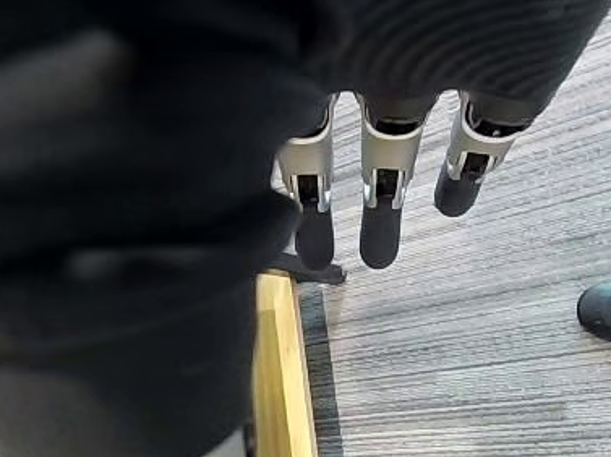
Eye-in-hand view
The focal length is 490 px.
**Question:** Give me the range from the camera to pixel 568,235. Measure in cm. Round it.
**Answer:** Approx. 54 centimeters

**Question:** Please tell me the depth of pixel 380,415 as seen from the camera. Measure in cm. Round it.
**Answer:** Approx. 63 centimeters

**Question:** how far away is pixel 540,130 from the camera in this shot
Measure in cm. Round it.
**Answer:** Approx. 57 centimeters

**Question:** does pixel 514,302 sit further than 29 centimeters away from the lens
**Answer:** Yes

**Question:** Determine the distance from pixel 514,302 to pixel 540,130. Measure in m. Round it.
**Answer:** Approx. 0.20 meters

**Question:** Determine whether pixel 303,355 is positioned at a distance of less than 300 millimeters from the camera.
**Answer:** No

